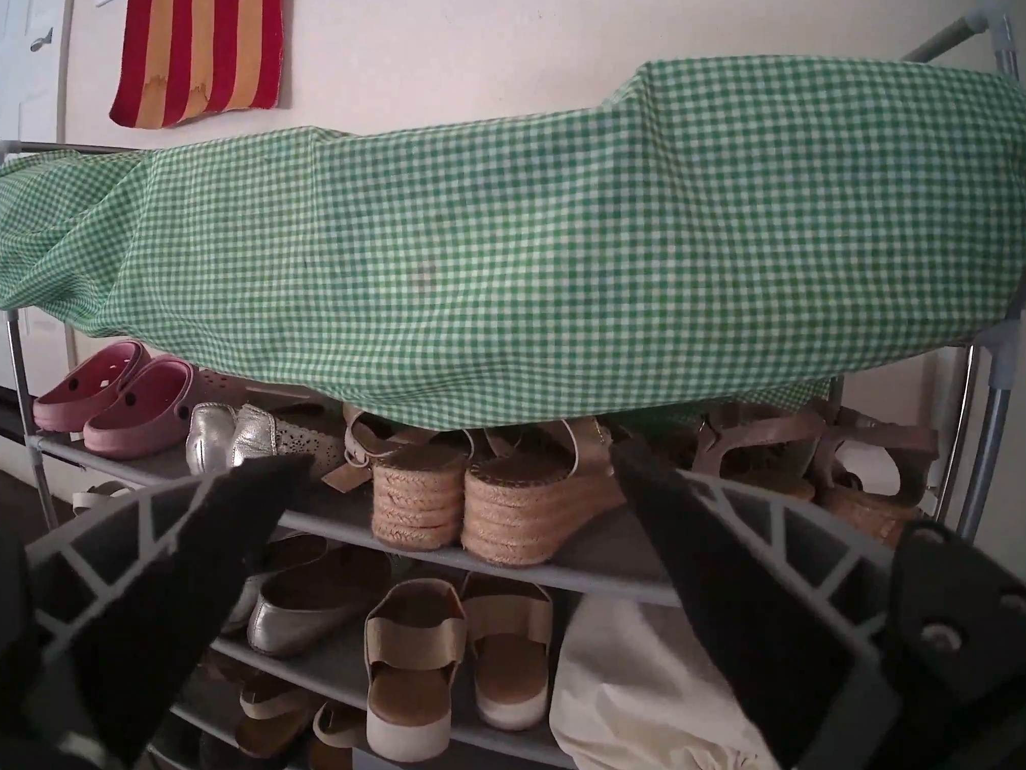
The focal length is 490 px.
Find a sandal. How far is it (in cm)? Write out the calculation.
Position in the image: (417, 629)
Opposite edges: (415, 579), (415, 761)
Apparent size = 761 - 579 = 182 px
Actual size: about 14.2 cm
Depth = focal length * actual size / apparent size = 490 * 14.2 / 182 = 38.2 cm
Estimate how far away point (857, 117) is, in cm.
19.0
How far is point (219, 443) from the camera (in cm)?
40.6
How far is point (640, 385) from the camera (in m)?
0.230
